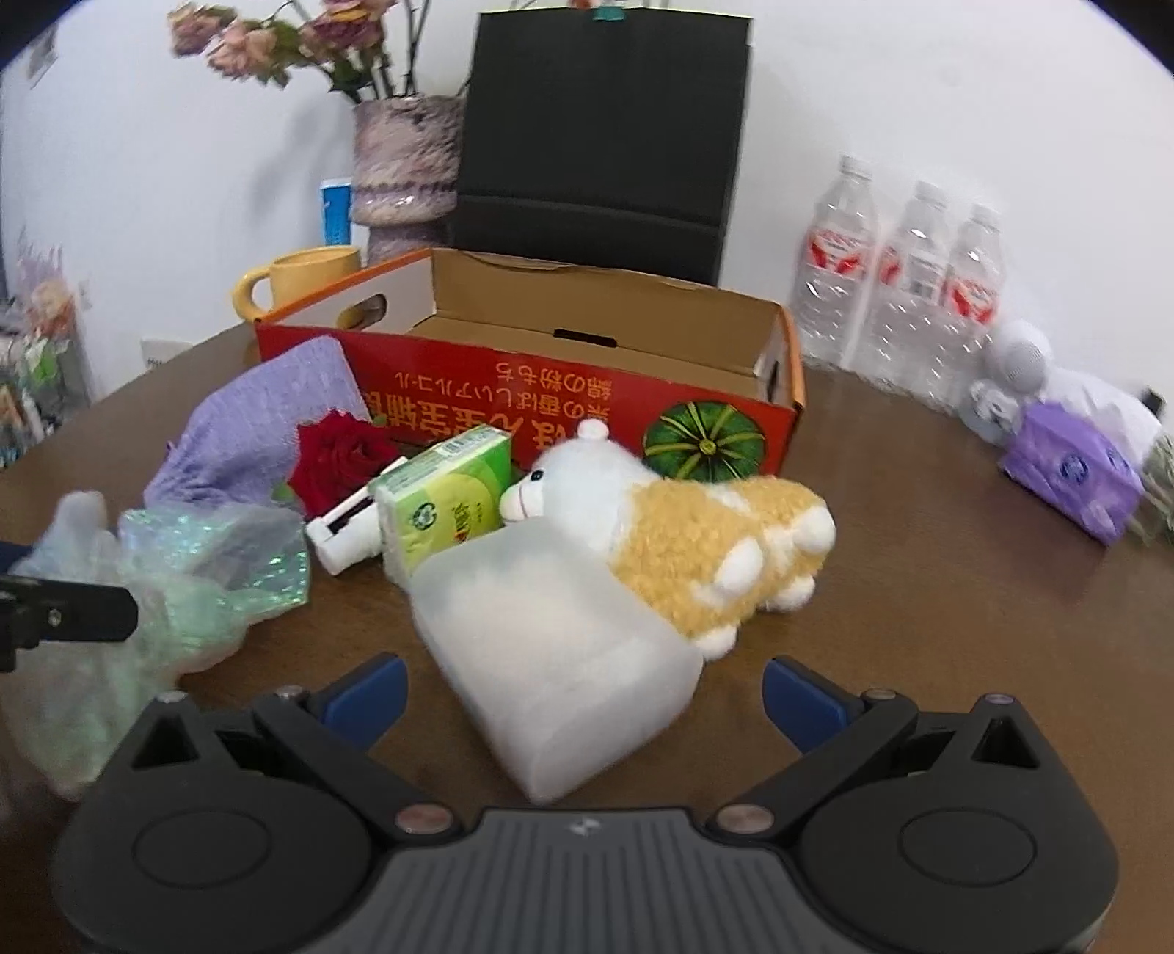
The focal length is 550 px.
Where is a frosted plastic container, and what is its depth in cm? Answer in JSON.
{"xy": [564, 671], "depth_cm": 15.0}
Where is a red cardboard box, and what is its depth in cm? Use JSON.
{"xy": [585, 346], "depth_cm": 46.6}
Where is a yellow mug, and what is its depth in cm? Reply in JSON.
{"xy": [295, 276], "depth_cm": 41.9}
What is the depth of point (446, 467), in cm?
20.8
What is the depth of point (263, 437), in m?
0.23
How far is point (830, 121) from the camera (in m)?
0.39
